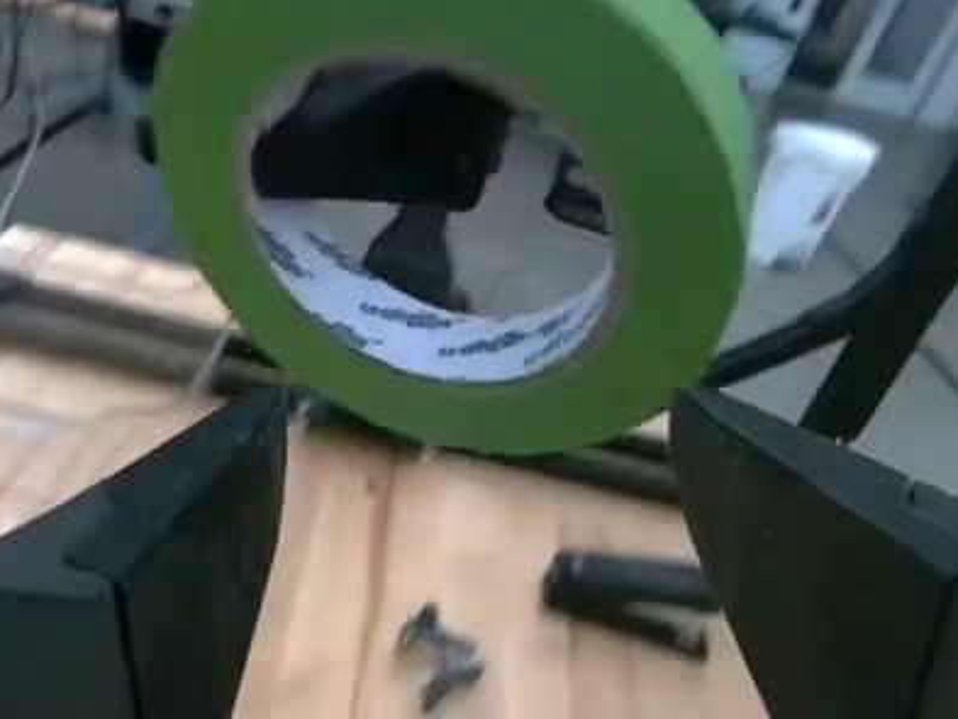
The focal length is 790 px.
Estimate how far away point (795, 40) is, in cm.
379.0
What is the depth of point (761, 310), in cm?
309.8
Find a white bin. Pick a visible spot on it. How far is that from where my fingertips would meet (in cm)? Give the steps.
Where the fingertips would meet: pixel (486, 425), depth ≈ 11.0 cm
White bin: pixel (822, 159), depth ≈ 334.9 cm
Ahead = object depth − fingertip depth = 334.9 − 11.0 = 323.9 cm
Right of the fingertips ≈ 173.5 cm
Down from the fingertips ≈ -56.6 cm
Distance = √(ahead² + right² + down²) = √(323.9² + 173.5² + (-56.6)²) = 371.8 cm
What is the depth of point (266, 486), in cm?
9.6
